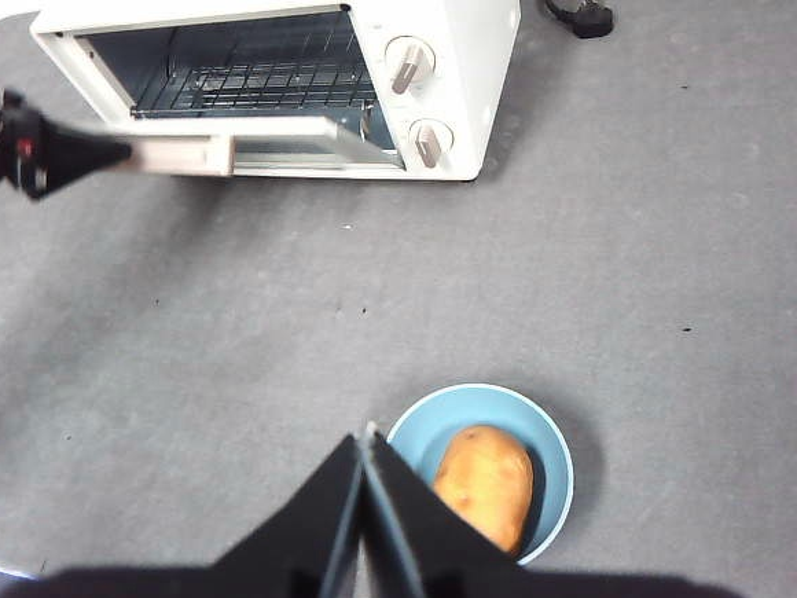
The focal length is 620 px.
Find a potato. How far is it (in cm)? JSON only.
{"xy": [484, 481], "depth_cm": 37.7}
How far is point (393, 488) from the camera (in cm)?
10.2
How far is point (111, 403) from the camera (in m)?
0.557
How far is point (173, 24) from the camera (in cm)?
46.3
